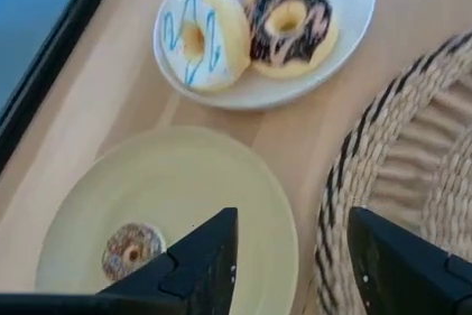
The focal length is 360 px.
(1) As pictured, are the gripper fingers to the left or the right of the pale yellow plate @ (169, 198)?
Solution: right
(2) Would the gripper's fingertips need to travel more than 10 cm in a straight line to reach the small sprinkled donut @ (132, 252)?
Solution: Yes
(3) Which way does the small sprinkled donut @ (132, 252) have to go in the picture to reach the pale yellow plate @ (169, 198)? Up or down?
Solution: up
